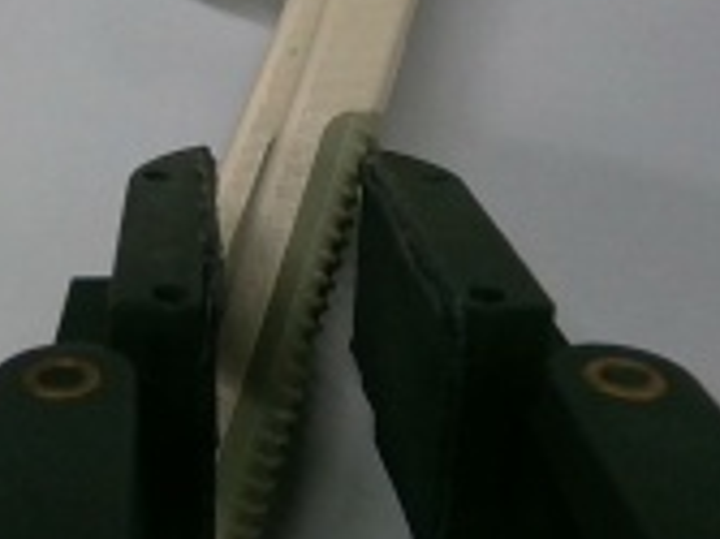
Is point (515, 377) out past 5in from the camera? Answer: nope
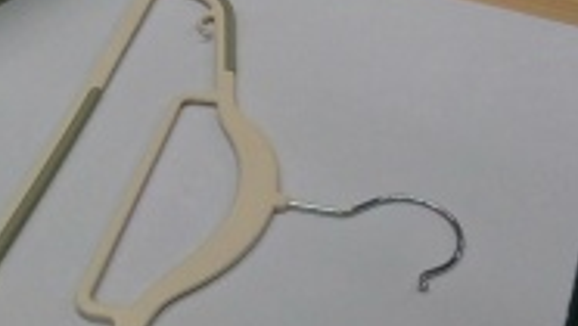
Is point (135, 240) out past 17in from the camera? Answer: nope
